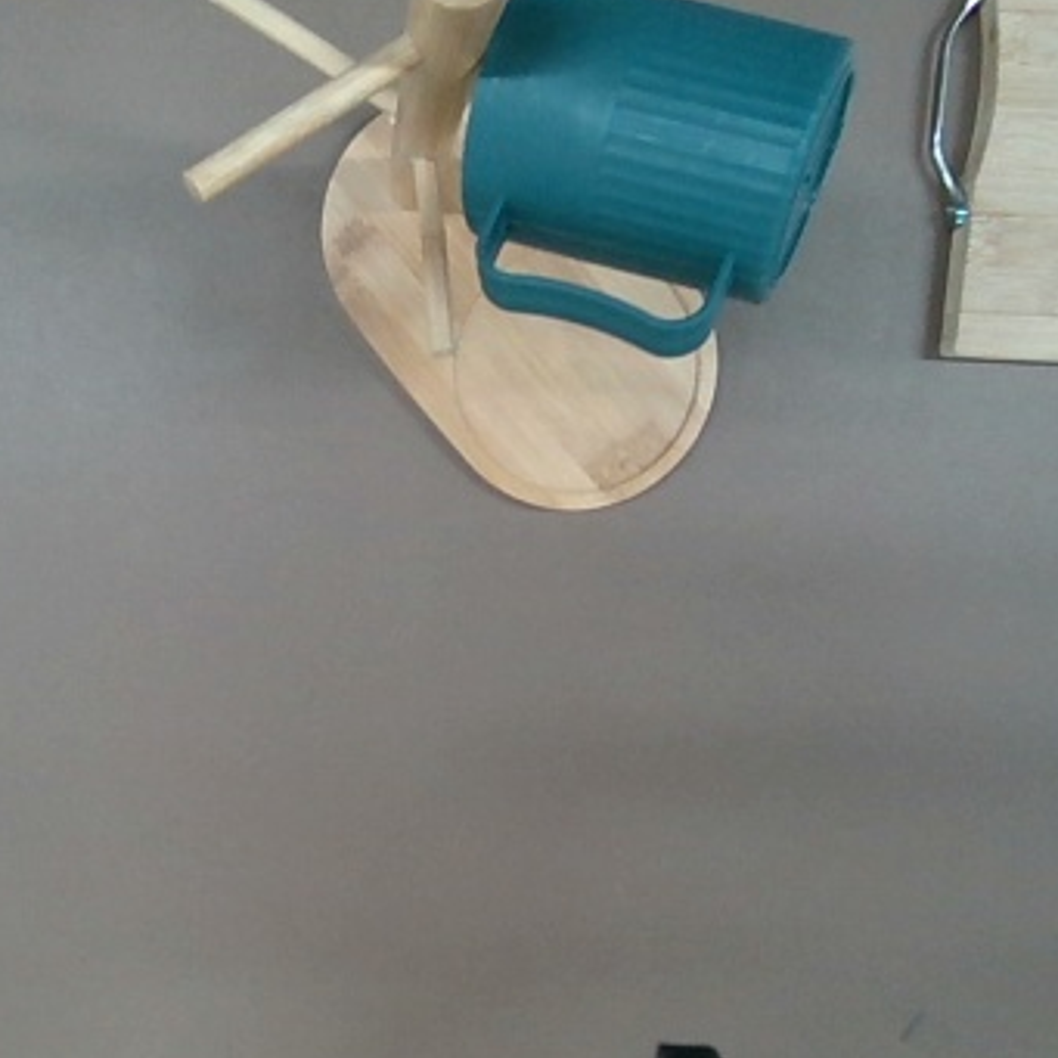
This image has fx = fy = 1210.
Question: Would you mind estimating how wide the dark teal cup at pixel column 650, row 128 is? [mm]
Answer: 99

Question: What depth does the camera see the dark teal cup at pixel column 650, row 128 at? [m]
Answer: 0.326

